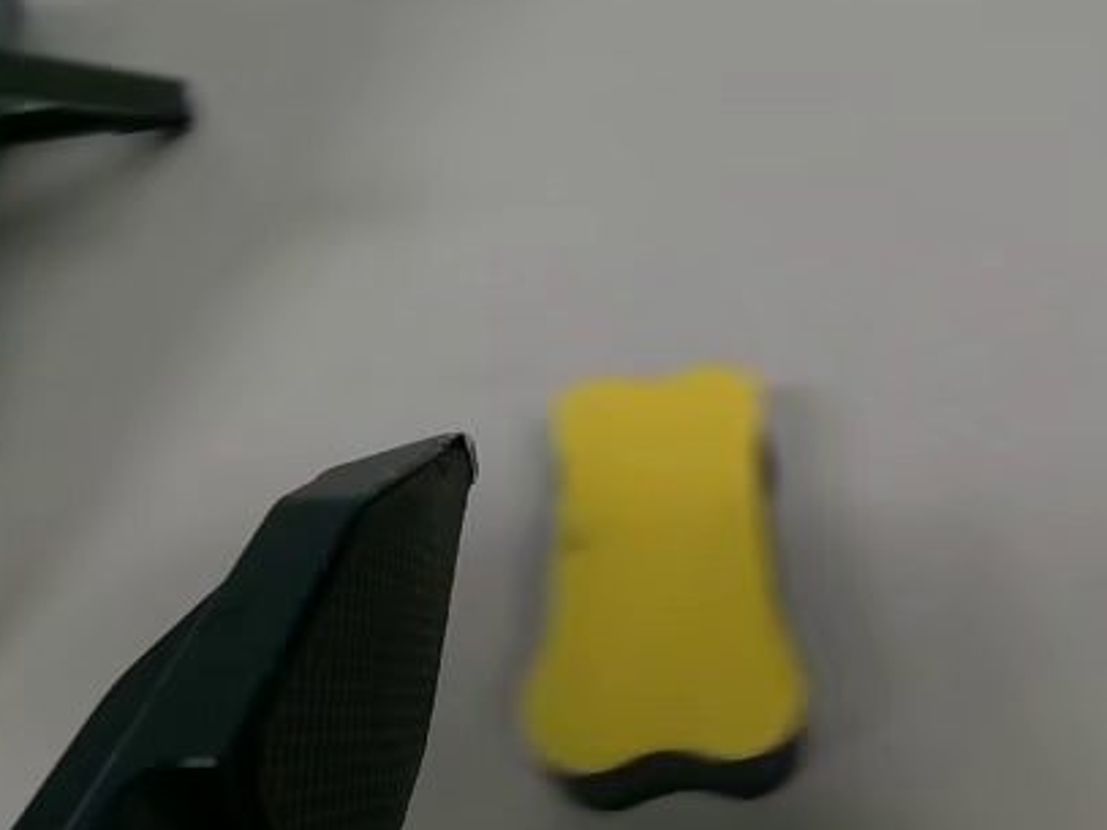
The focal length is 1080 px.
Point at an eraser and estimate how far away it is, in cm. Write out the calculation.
Pixel: (662, 581)
Edge pixels: (636, 382), (672, 792)
Apparent span = sqrt((672 - 636)^2 + (792 - 382)^2) = 412 px
Real span ≈ 5.9 cm
Depth = focal length * real span / apparent span = 1080 * 5.9 / 412 = 15.5 cm
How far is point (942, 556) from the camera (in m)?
0.16
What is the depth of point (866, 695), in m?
0.15
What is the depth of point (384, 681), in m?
0.08
